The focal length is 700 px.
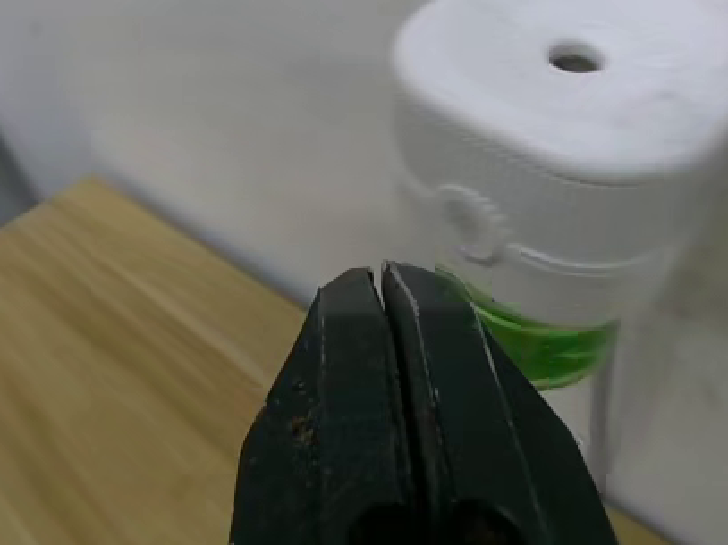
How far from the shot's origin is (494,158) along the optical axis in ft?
0.383

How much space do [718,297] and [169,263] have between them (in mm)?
382

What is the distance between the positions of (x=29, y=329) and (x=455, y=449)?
1.581 ft

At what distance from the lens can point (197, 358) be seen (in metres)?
0.437

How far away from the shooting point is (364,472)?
62 millimetres

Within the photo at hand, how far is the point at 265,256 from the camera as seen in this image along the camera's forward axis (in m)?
0.465

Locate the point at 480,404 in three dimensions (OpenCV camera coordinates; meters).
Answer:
(0.011, 0.013, 0.070)

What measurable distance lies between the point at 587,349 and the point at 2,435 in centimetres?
38.6

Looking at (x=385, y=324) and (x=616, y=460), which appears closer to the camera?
(x=385, y=324)

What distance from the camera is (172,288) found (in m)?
0.485

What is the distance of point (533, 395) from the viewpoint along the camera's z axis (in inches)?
2.89

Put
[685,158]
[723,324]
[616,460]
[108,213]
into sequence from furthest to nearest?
[108,213] > [616,460] > [723,324] > [685,158]

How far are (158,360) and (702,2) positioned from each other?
38.2 cm

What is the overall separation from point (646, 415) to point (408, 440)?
0.783 feet

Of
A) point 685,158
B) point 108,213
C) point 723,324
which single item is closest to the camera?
point 685,158

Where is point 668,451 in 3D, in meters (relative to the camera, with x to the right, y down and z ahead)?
(0.119, 0.070, 0.286)

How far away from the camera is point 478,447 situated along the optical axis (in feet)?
0.214

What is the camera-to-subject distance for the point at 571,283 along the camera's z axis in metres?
0.130

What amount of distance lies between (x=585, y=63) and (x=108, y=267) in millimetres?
449

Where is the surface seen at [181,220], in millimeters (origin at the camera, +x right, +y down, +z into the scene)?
(-142, -40, 533)

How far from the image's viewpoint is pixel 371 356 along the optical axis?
7.5 centimetres

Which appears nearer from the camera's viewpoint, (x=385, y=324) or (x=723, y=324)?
(x=385, y=324)

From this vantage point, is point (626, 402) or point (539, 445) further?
point (626, 402)
